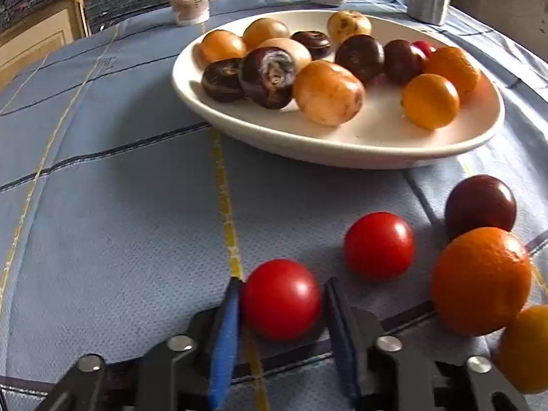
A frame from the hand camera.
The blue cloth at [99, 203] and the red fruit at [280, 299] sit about 5.3 inches from each other.
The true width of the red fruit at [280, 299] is 1.1 inches.
